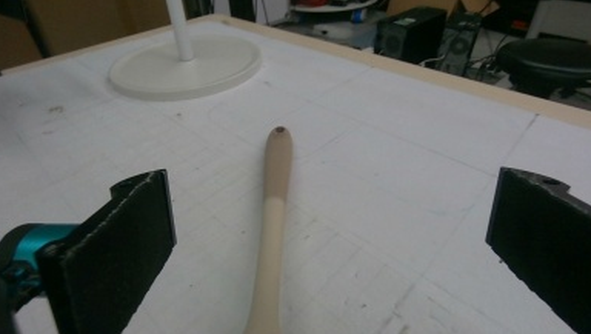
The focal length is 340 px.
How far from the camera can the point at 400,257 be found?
0.216 m

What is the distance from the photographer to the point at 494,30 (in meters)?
2.497

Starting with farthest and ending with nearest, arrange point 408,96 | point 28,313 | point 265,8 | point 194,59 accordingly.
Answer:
1. point 265,8
2. point 194,59
3. point 408,96
4. point 28,313

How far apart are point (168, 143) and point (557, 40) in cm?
126.7

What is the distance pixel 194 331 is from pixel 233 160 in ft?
0.504

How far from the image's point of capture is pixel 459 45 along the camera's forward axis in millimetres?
1601

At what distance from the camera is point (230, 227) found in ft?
0.791

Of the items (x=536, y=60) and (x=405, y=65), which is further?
(x=536, y=60)

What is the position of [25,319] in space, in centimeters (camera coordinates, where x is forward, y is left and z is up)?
(19.1, 15.6, -8.8)

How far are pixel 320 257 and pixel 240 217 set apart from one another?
0.068 m

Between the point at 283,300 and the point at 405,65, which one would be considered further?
the point at 405,65

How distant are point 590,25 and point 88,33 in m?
2.312

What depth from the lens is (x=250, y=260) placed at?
218 millimetres

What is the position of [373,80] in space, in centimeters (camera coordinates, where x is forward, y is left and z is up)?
(42.2, -9.8, 10.9)

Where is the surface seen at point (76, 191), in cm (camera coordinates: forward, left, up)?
(27.7, 18.4, -2.1)

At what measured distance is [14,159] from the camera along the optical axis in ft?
1.038

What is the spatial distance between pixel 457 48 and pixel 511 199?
5.872 ft

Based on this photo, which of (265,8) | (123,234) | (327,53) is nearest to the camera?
(123,234)

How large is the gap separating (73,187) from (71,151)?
6.0 cm

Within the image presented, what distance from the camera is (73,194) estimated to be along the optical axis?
27.4cm

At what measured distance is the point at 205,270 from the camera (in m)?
0.213

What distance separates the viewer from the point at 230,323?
185mm

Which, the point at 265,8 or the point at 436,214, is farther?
the point at 265,8
